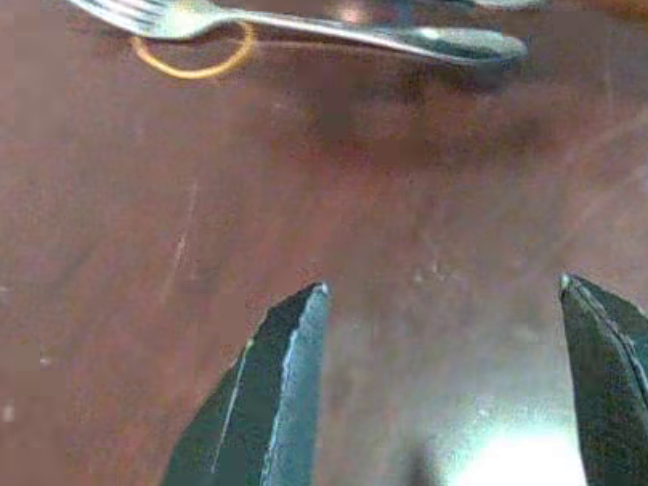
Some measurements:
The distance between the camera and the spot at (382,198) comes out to 0.20 m.
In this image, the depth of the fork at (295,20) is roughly 0.25 m.
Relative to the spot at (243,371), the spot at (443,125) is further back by 0.13 m.
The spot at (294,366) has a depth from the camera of 0.08 m.
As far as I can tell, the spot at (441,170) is 0.21 m from the camera.
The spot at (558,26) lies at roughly 0.24 m from the camera.
